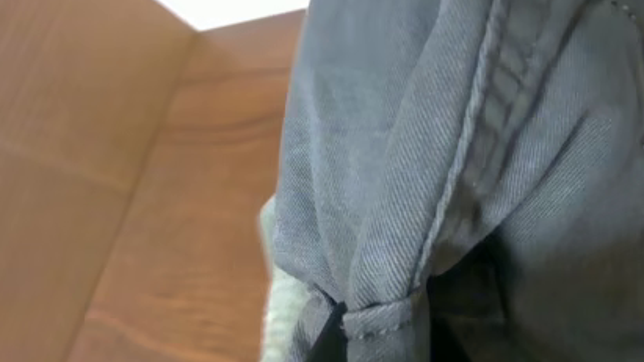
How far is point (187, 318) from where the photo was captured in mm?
457

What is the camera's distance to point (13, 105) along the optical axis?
497 millimetres

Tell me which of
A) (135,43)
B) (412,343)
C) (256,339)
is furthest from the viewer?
(135,43)

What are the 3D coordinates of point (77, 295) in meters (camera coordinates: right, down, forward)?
(-0.240, 0.112, 0.547)

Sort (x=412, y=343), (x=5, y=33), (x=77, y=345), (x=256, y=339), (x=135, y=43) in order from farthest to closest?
(x=135, y=43), (x=77, y=345), (x=5, y=33), (x=256, y=339), (x=412, y=343)

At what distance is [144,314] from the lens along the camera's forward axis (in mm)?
494

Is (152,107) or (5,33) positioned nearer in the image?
(5,33)

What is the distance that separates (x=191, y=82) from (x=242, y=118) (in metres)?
0.120

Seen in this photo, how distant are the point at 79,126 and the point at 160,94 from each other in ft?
0.322

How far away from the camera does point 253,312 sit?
16.36 inches

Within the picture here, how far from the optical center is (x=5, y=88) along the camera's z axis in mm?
492

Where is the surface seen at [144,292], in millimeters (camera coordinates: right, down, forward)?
(-162, 103, 506)

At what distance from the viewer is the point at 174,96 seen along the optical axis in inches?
24.10

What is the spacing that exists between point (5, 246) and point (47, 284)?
0.174 ft

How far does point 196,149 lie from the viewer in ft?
1.786

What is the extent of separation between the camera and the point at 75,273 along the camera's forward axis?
21.45 inches

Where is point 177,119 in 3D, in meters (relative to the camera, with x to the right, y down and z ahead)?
(-0.157, -0.069, 0.588)

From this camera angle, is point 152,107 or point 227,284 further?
point 152,107

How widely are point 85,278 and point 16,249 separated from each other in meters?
0.071

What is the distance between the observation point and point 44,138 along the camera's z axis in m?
0.519

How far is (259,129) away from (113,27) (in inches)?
8.19

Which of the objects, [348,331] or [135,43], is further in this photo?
[135,43]

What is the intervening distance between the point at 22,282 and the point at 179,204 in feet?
0.497
